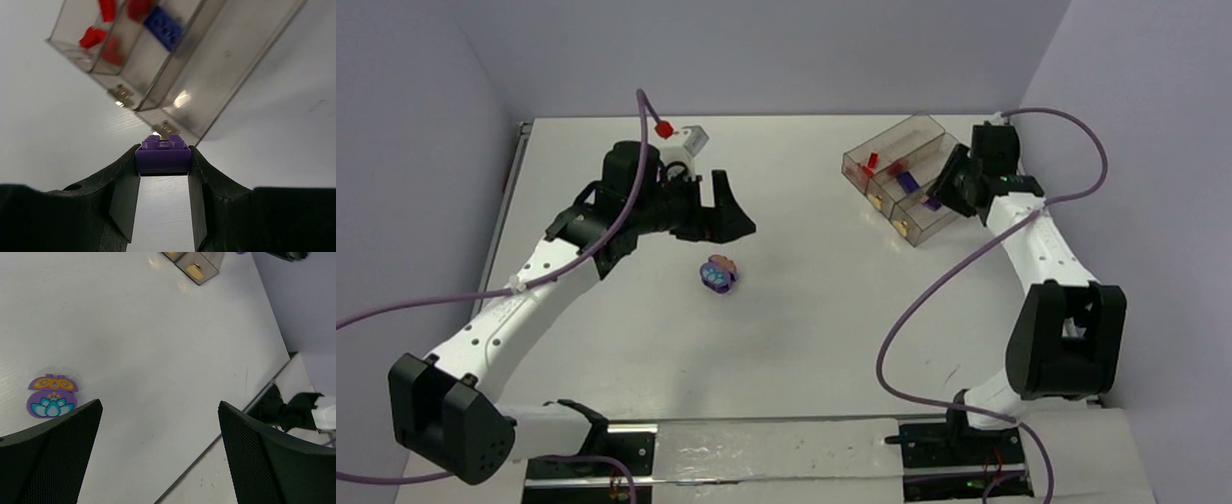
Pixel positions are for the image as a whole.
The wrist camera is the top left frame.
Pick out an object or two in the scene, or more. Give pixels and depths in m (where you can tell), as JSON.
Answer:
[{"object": "blue brick", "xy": [163, 27], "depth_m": 0.260}, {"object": "clear smoky-grey three-compartment tray", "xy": [220, 78]}]

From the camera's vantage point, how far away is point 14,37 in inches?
14.56

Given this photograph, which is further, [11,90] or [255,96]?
[11,90]

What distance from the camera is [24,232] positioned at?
3.7cm

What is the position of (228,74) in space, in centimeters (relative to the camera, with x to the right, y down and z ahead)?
(7.0, -6.3, 25.5)

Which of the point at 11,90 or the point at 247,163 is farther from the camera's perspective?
the point at 11,90

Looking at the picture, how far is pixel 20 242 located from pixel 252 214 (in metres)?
0.042

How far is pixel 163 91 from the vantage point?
0.895ft

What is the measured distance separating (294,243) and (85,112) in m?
0.353

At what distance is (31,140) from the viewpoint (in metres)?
0.398

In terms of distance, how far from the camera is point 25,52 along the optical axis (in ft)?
1.200

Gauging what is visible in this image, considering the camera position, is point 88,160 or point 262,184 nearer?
point 262,184

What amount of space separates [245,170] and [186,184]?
8.6 centimetres

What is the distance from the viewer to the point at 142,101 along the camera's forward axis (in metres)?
0.235

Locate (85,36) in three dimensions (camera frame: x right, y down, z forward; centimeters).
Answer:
(-12.7, -12.9, 29.9)

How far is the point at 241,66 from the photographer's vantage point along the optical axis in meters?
0.249

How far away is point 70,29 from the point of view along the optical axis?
0.925 feet

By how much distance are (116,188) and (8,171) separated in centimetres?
49.3
